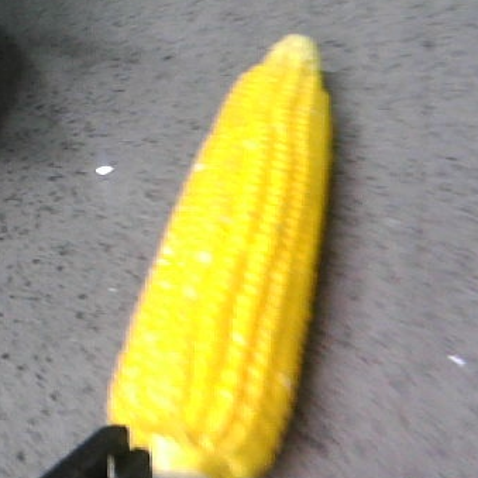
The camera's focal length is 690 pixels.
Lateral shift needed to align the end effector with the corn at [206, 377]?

Left 3.7 cm.

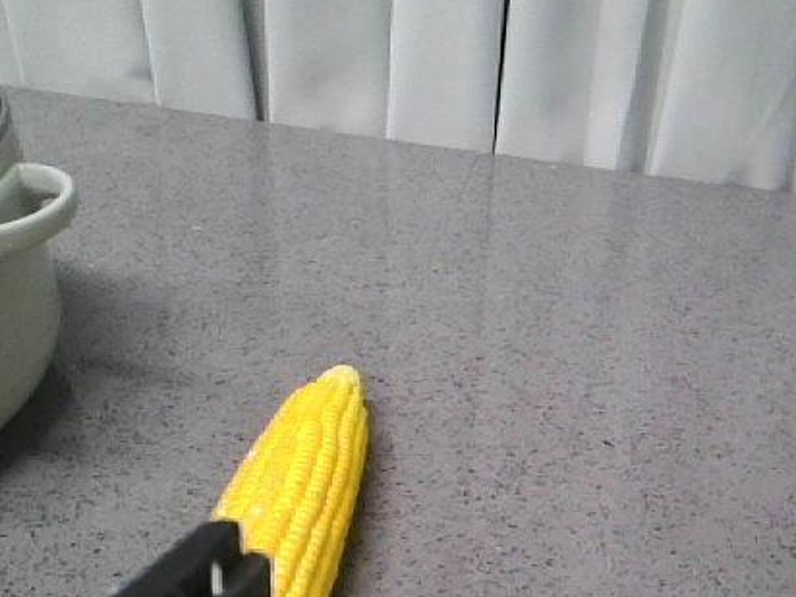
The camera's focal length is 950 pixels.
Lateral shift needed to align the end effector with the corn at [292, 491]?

Left 8.8 cm.

